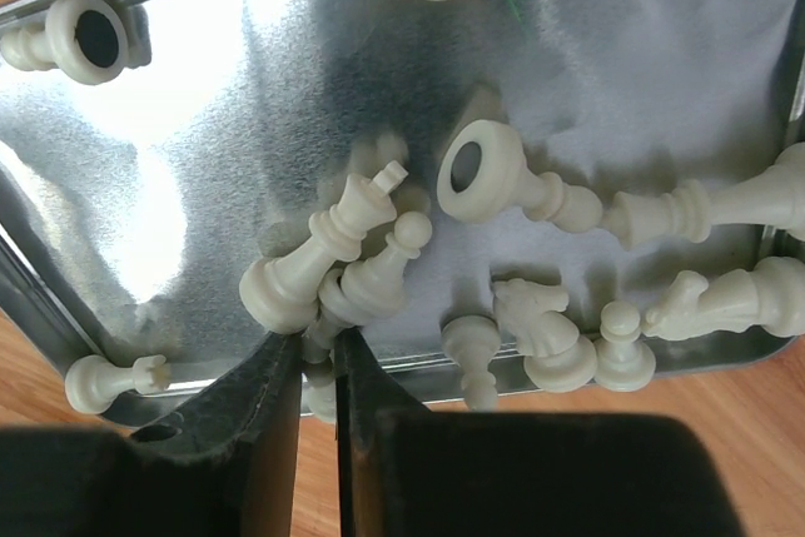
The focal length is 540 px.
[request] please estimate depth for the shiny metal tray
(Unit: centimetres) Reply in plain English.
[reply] Depth: 13.0 cm.
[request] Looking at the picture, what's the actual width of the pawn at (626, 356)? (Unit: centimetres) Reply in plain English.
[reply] I'd say 1.3 cm.
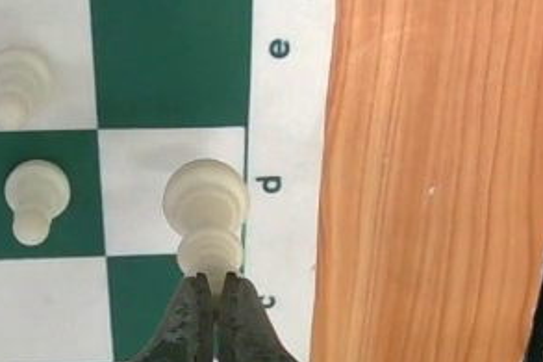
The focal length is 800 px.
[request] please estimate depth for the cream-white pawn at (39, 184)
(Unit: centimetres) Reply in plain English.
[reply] Depth: 19.9 cm.
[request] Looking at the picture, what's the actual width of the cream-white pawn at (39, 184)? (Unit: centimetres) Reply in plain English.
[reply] I'd say 1.5 cm.
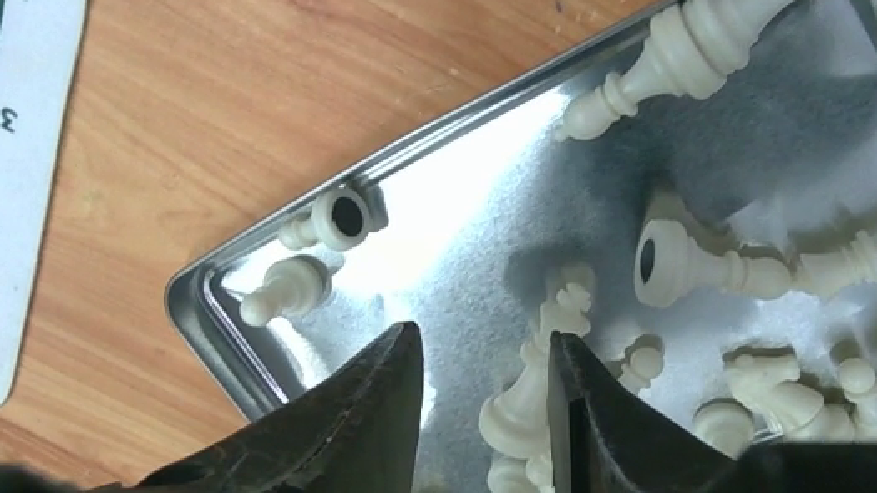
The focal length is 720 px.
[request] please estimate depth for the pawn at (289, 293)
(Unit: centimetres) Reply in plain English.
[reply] Depth: 18.1 cm.
